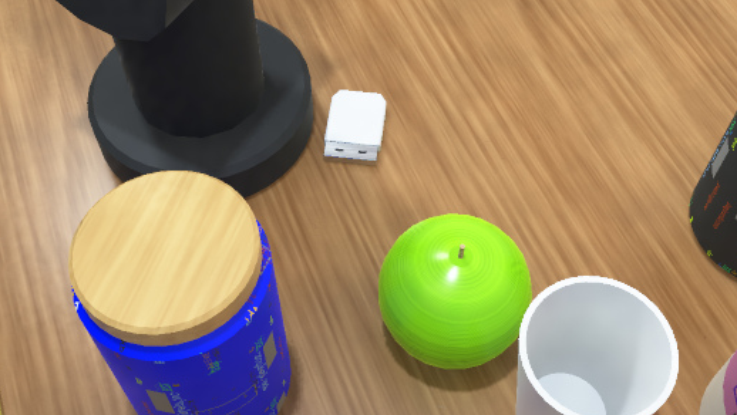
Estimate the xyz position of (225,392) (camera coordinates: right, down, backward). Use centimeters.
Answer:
(-6.2, 8.0, -40.8)

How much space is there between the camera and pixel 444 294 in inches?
17.35

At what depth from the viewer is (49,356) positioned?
500mm

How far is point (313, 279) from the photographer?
1.717 feet

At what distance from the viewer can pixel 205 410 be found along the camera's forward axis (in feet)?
1.362

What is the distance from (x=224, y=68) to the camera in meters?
0.492

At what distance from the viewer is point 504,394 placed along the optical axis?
48.8cm

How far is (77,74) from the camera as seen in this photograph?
60.1 centimetres

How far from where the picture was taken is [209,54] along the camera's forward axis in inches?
18.79

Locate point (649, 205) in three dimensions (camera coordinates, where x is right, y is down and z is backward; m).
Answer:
(0.171, -0.001, -0.549)

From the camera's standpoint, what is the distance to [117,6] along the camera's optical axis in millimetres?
416
